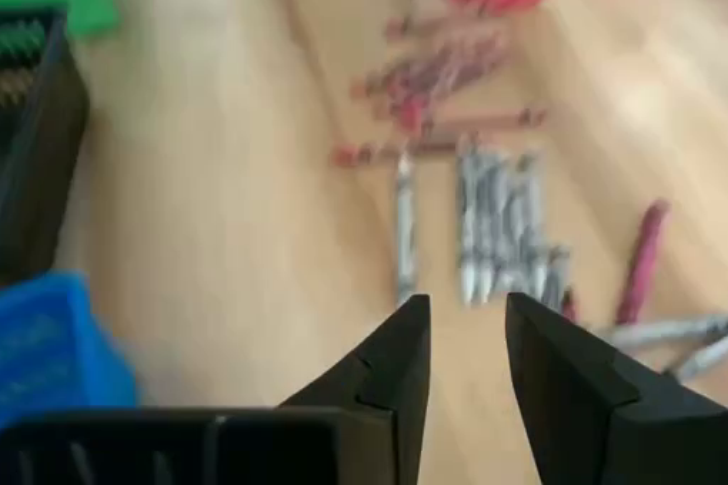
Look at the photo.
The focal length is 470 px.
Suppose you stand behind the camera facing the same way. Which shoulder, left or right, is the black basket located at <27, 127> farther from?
Right
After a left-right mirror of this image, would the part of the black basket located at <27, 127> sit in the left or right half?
Right
